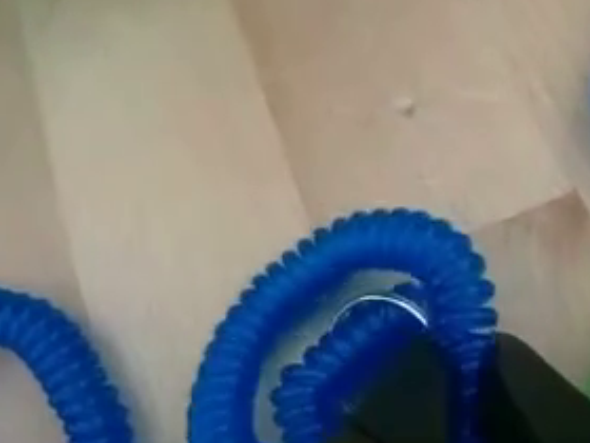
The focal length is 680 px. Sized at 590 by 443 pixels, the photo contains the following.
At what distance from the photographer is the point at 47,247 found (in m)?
0.14

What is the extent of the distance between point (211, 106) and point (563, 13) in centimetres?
7.3

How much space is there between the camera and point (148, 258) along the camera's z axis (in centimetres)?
13.7

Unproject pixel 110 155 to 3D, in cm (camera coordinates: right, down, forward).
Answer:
(-3.7, -1.3, 14.7)

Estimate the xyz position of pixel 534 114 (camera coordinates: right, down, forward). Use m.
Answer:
(0.045, -0.020, 0.124)

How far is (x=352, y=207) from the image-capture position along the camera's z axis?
128 mm

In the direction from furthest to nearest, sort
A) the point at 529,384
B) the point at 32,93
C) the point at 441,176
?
1. the point at 32,93
2. the point at 441,176
3. the point at 529,384

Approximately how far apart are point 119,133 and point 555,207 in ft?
0.29

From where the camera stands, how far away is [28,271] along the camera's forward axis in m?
0.14

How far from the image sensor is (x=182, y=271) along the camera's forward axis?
13.4 centimetres

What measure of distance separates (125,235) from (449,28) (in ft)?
0.25

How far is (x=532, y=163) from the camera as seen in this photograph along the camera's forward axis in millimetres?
121

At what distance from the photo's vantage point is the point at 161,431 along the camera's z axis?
0.409 ft

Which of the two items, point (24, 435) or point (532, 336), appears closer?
point (532, 336)

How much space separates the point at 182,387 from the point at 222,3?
0.08m

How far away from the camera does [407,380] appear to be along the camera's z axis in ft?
0.27

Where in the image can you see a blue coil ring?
[333,338]

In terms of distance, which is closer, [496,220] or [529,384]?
[529,384]
